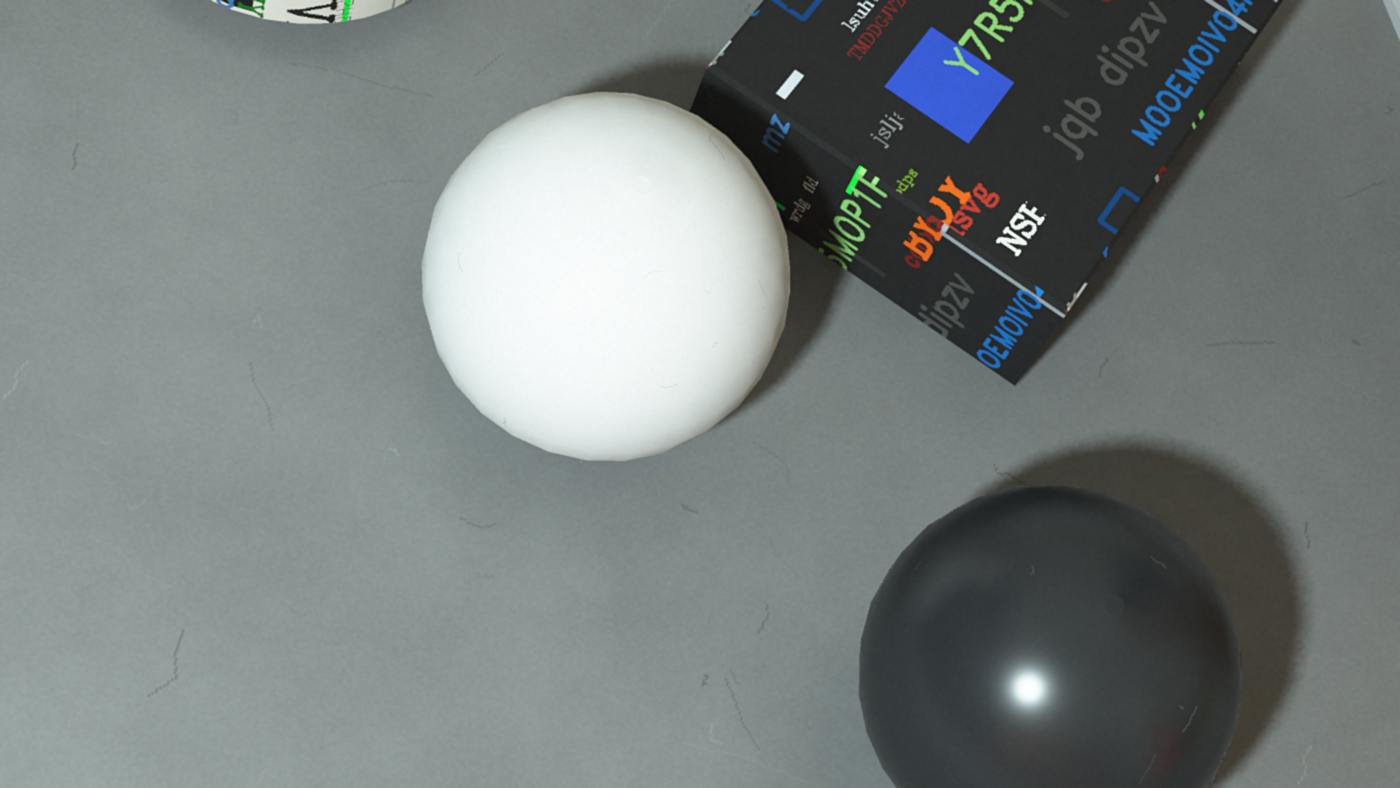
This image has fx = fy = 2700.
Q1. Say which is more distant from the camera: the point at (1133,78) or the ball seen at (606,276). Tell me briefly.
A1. Looks like the point at (1133,78).

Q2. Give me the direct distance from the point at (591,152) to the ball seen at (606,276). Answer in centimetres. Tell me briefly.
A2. Close to 1.9 cm.

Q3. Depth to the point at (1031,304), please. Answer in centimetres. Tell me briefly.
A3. Close to 43.7 cm.

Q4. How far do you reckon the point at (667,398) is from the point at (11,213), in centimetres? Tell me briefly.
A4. About 11.5 cm.

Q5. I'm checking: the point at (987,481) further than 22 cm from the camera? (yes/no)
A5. Yes

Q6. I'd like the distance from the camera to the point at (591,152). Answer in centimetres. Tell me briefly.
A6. The camera is 39.5 cm from the point at (591,152).

